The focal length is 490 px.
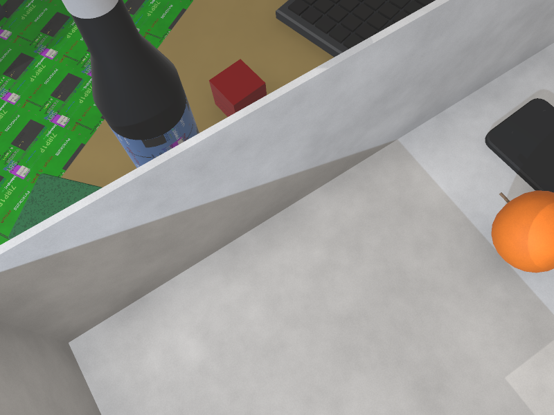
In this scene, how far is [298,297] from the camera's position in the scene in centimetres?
40.7

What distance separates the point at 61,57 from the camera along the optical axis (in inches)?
66.61

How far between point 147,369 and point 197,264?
0.09 meters

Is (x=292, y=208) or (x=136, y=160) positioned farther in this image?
(x=292, y=208)

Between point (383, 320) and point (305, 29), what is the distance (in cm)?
30.6

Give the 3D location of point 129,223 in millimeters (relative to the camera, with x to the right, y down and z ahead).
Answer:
(-92, 10, 304)

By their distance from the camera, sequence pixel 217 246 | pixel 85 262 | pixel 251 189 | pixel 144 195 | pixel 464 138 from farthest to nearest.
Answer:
pixel 464 138
pixel 217 246
pixel 251 189
pixel 85 262
pixel 144 195

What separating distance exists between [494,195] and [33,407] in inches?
15.41

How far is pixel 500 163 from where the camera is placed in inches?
17.62

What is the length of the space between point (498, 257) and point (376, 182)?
0.399 feet

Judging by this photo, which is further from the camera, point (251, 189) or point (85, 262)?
point (251, 189)

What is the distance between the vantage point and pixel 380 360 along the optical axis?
1.260ft

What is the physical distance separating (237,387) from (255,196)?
15.1cm

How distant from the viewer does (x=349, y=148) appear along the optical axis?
0.41 meters

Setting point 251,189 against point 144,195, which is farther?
point 251,189

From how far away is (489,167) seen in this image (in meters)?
0.45

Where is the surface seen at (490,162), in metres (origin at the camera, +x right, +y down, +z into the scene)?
(0.197, -0.041, 0.448)

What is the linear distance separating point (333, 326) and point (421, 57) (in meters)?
0.22

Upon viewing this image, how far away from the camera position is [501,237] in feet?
1.24

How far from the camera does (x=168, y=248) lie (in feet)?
1.20

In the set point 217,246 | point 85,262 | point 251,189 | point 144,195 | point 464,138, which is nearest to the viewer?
point 144,195

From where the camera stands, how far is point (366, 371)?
381mm

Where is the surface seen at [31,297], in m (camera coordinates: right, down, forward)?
(-0.156, 0.057, 0.308)
